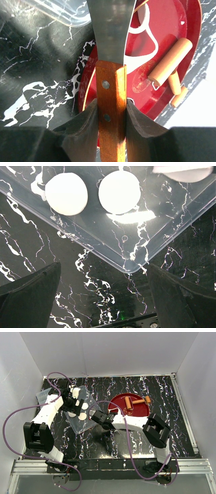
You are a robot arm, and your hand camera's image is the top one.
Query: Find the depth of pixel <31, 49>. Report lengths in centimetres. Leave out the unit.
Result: 13.2
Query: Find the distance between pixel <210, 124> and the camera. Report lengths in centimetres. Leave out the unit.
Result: 57.8
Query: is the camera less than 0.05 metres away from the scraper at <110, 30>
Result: No
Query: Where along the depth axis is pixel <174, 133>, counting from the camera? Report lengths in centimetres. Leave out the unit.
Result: 3.3
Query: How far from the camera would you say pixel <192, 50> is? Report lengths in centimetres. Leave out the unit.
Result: 32.2
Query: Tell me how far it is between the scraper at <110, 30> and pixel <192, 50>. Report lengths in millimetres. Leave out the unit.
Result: 300
